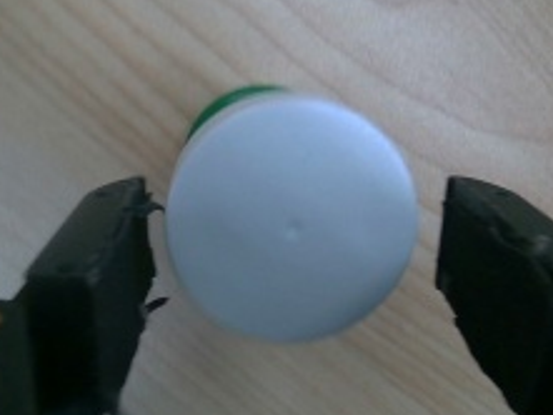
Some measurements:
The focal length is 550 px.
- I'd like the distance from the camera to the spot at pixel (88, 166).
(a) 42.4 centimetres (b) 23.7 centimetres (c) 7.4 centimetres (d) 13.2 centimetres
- (d) 13.2 centimetres
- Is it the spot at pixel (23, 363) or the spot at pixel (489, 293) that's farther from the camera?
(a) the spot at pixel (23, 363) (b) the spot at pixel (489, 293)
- (b) the spot at pixel (489, 293)
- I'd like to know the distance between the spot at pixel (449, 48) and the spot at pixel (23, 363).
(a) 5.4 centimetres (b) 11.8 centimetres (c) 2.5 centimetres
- (b) 11.8 centimetres
